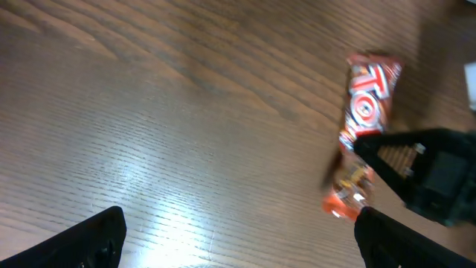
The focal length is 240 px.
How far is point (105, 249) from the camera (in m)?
0.08
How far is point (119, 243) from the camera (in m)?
0.09
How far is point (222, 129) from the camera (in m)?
0.24
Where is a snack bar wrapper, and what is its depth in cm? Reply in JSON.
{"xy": [375, 70], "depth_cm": 24.2}
